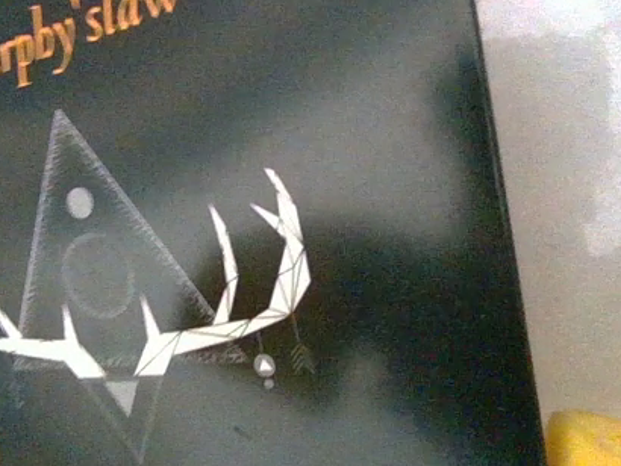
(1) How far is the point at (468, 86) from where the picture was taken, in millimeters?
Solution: 85 millimeters
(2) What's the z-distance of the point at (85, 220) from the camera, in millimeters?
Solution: 112 millimeters
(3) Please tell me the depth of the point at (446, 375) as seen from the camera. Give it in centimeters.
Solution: 9.4 centimeters
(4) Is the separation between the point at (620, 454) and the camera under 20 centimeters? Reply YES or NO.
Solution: YES
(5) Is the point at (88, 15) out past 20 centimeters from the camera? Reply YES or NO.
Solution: NO
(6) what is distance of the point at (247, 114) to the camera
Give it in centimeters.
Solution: 9.6 centimeters
